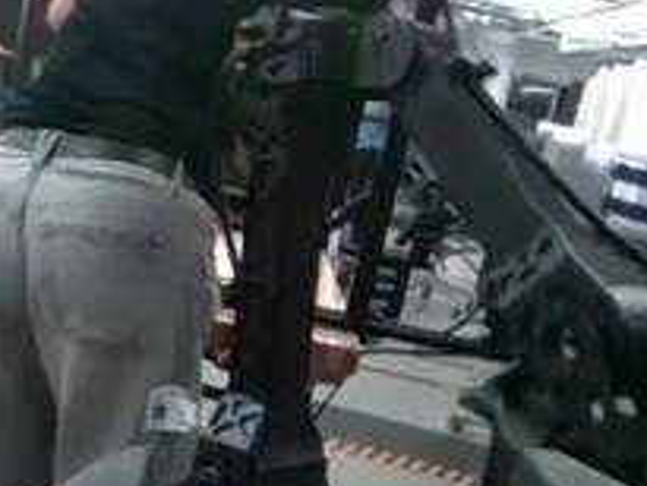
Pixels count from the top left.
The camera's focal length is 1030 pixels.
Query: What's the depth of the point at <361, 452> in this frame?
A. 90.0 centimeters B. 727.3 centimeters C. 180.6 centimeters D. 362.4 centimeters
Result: D
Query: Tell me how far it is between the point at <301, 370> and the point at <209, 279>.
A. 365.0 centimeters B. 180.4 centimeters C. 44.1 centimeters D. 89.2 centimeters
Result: C
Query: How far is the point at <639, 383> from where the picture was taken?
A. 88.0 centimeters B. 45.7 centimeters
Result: B
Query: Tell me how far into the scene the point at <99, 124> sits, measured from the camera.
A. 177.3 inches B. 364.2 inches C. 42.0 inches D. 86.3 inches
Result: C
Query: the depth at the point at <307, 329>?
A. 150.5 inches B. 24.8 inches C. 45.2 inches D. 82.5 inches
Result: B
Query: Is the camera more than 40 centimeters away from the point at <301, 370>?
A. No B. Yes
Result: B
